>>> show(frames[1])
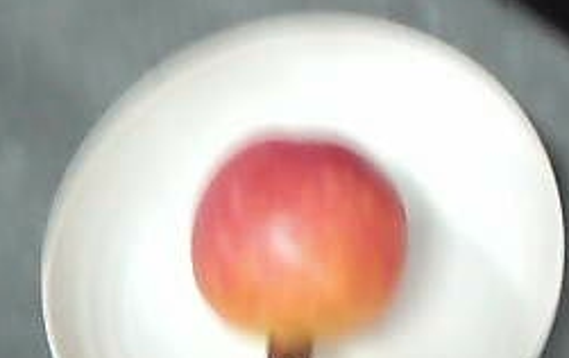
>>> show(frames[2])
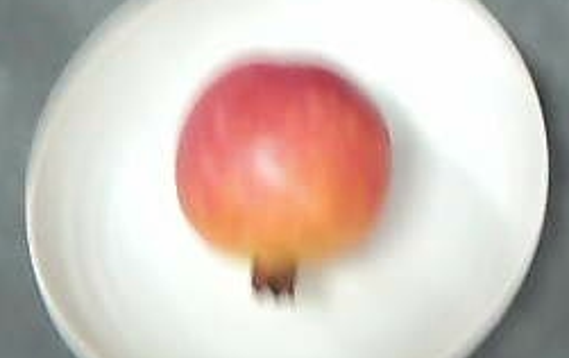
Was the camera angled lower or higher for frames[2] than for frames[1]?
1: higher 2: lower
2
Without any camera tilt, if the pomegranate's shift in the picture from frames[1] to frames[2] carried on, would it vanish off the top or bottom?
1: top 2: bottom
1
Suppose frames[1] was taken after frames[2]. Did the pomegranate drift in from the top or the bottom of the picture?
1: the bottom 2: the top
2
